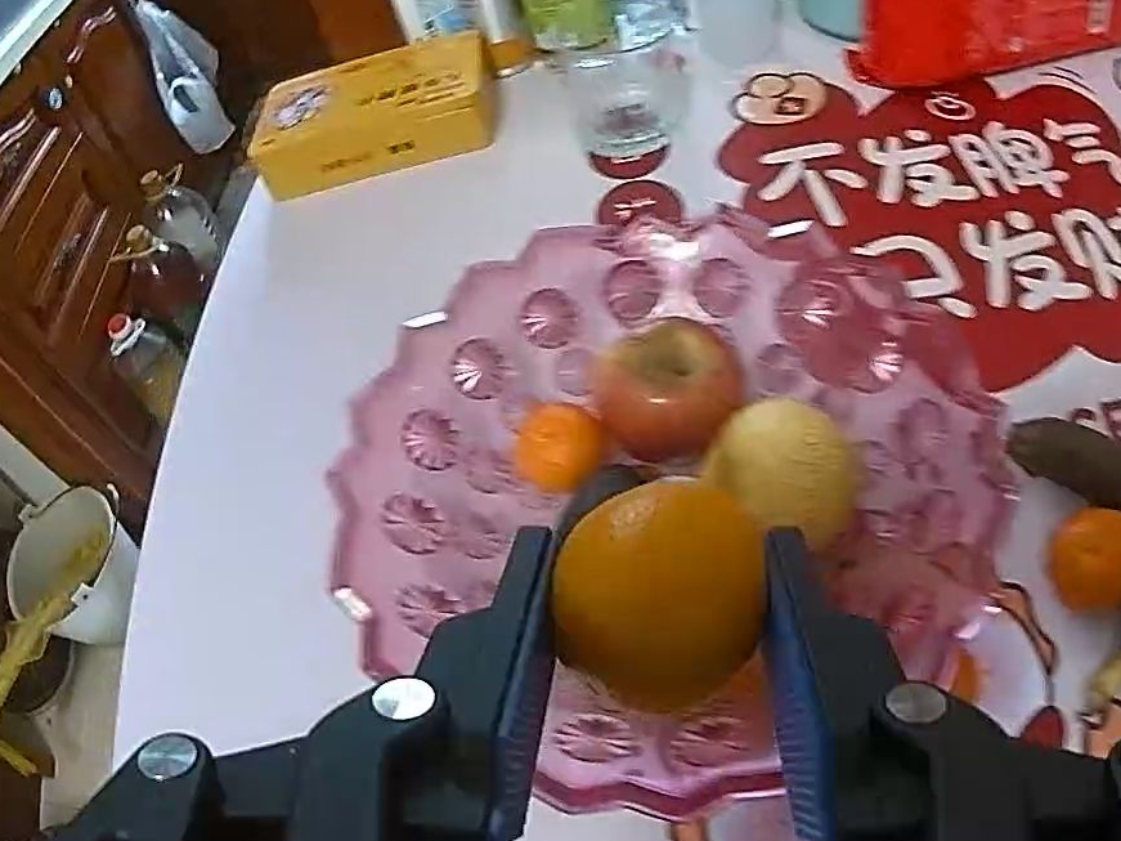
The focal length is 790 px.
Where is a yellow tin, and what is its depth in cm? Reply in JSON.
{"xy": [372, 119], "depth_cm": 52.2}
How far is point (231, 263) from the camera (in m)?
0.52
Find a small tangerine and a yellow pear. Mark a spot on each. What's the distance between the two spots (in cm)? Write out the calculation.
Small tangerine: pixel (559, 446), depth: about 34.4 cm
Yellow pear: pixel (781, 473), depth: about 29.0 cm
Gap in the image plane: about 8.9 cm
Depth gap = 34.4 - 29.0 = 5.4 cm
Straight-line distance = sqrt(gap in the image plane^2 + depth gap^2) = sqrt(8.9^2 + 5.4^2) = 10.4 cm
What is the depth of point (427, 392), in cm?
35.8
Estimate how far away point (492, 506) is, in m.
0.35
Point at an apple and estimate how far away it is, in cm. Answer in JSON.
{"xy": [668, 374], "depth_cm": 33.6}
